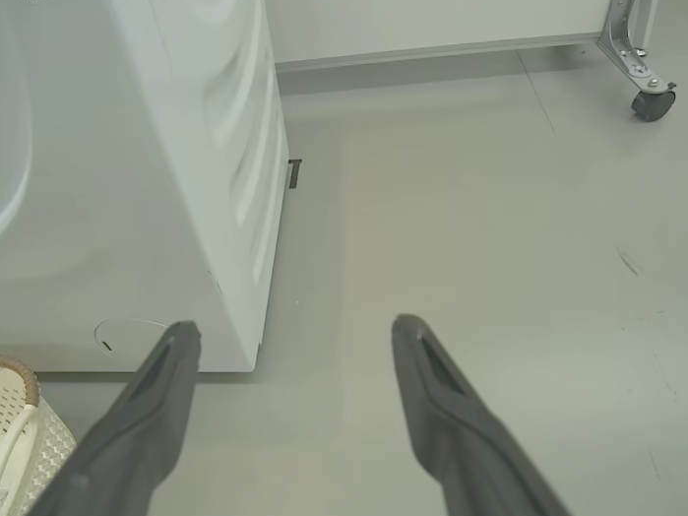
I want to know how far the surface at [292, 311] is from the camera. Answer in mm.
Roughly 618 millimeters.
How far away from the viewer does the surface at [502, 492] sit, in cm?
Roughly 7.2 centimeters.
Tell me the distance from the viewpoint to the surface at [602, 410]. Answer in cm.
Roughly 51.0 centimeters.
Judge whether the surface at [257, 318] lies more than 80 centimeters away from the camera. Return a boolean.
False
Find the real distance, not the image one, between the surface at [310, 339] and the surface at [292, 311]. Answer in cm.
Roughly 4.9 centimeters.
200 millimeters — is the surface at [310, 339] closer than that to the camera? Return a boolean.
False
